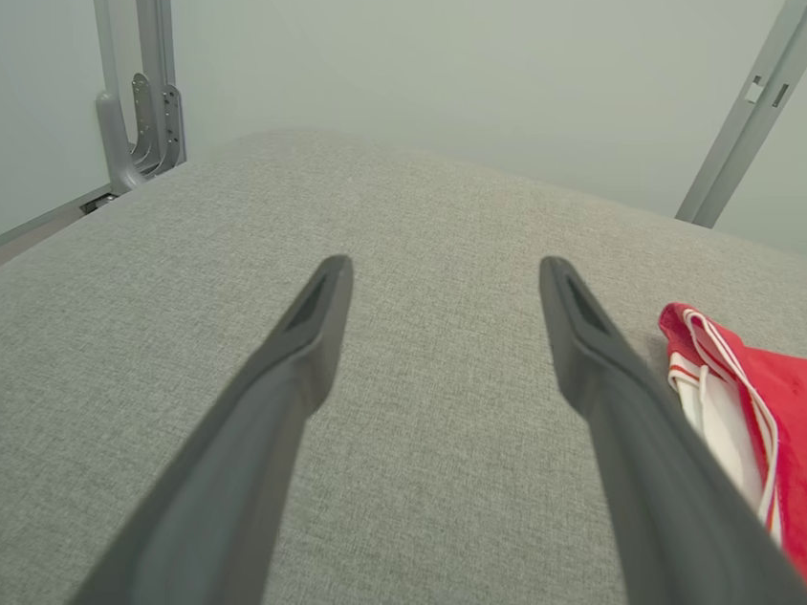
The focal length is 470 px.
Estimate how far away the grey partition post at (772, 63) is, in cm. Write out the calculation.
True size ≈ 6.2 cm
Edges: (758, 56), (799, 77)
Apparent size = √((799 - 758)² + (77 - 56)²) = 46 px
Depth = focal length · true size / apparent size = 470 · 6.2 / 46 = 63.3 cm
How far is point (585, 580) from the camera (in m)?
0.181
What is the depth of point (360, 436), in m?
0.212
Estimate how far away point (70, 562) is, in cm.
15.7
